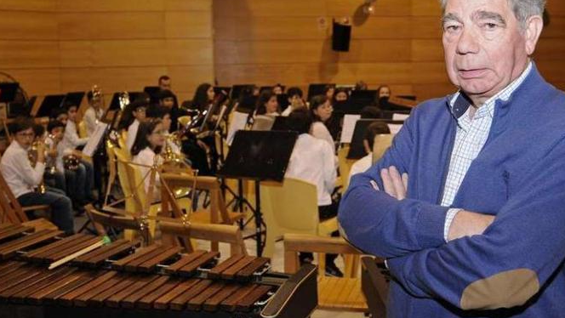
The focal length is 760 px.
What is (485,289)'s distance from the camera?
5.56 feet

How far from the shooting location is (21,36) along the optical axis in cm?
1506

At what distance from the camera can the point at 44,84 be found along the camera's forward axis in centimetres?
1554

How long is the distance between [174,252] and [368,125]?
12.0 feet

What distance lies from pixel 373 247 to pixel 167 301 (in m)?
1.47

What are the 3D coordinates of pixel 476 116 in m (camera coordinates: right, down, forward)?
(0.50, -0.11, 1.95)

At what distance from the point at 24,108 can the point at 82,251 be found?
29.8 feet

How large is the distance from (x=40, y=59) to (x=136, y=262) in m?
12.8

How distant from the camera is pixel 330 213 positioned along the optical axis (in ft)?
21.4

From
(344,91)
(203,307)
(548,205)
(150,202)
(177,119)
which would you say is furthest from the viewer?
(344,91)

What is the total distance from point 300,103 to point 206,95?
7.84ft

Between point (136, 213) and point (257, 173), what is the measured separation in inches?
39.8

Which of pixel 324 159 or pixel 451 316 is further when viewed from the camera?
pixel 324 159

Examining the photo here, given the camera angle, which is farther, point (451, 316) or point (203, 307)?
point (203, 307)

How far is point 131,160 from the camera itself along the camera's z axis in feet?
25.4

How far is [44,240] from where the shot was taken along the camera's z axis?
13.1 feet

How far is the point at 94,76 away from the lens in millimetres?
16092

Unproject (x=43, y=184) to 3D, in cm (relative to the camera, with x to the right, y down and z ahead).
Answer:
(-250, 27, 796)

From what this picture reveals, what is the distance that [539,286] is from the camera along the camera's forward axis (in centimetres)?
169

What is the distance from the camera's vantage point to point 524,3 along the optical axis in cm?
181

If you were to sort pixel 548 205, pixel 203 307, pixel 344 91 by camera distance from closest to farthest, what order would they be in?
1. pixel 548 205
2. pixel 203 307
3. pixel 344 91

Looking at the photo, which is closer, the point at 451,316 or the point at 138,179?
the point at 451,316

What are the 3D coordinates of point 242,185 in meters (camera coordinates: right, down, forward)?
(-0.43, 0.29, 8.19)
